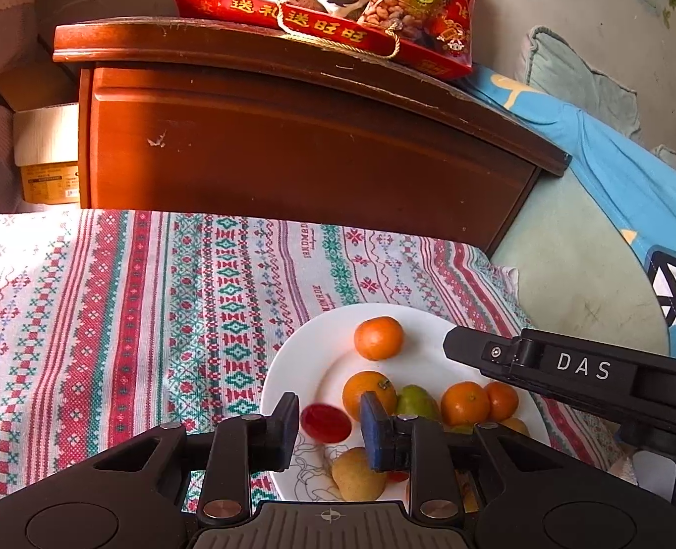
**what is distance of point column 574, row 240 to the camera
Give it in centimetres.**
32.6cm.

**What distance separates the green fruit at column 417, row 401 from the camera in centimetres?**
19.5cm.

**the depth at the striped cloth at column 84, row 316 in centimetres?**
19.2cm.

